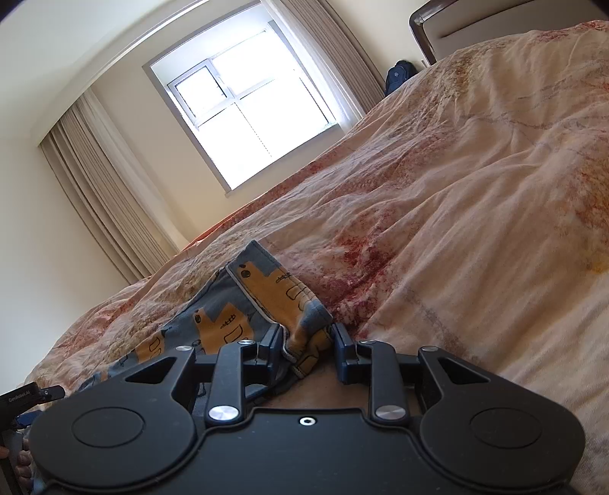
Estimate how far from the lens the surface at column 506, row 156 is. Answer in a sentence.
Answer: The distance between the lens and the surface at column 506, row 156 is 17.1 centimeters.
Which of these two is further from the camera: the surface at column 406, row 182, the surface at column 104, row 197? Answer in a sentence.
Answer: Checking the surface at column 406, row 182 against the surface at column 104, row 197, the farther from the camera turns out to be the surface at column 104, row 197.
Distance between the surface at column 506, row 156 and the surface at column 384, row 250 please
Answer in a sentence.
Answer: The 3D distance between the surface at column 506, row 156 and the surface at column 384, row 250 comes to 13.0 centimeters.
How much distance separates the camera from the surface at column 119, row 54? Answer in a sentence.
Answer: The camera is separated from the surface at column 119, row 54 by 166.0 centimeters.
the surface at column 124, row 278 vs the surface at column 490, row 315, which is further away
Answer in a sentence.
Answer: Measured from the camera, the farther of the surface at column 124, row 278 and the surface at column 490, row 315 is the surface at column 124, row 278.
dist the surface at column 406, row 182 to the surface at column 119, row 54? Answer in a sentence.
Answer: The Euclidean distance from the surface at column 406, row 182 to the surface at column 119, row 54 measures 297.7 centimeters.
